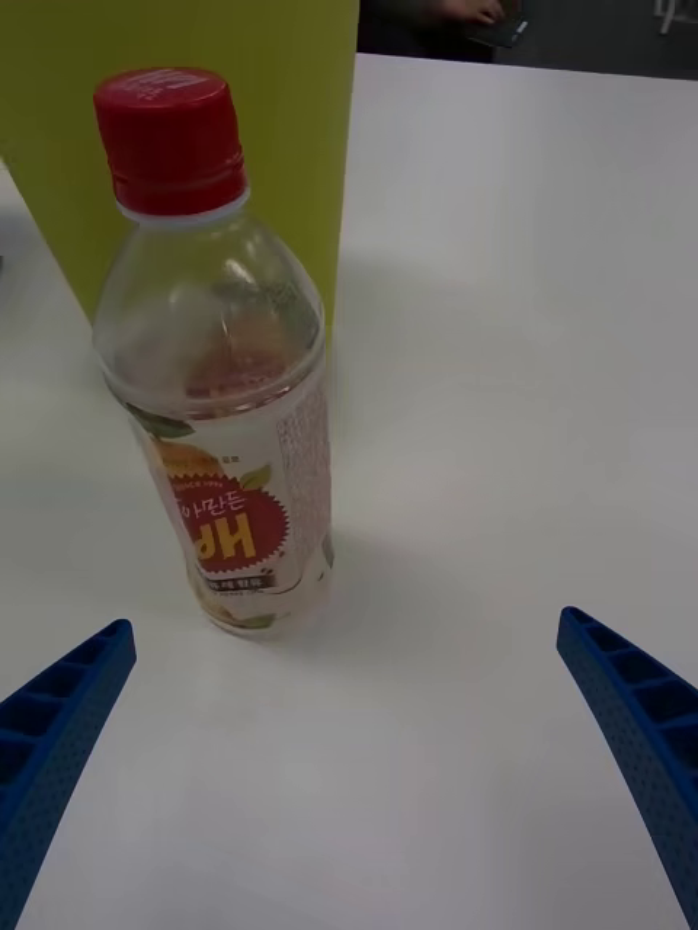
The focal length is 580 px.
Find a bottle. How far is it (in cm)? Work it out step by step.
Position in the image: (226, 364)
Edge pixels: (109, 387), (317, 299)
Size in the image = sqrt((317 - 109)^2 + (387 - 299)^2) = 226 px
Actual size: about 6.3 cm
Distance = focal length * actual size / size in the image = 580 * 6.3 / 226 = 16.2 cm
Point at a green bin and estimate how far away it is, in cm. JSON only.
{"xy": [291, 102], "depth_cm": 24.6}
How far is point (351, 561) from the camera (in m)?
0.282
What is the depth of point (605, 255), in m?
0.449
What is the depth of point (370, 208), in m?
0.500
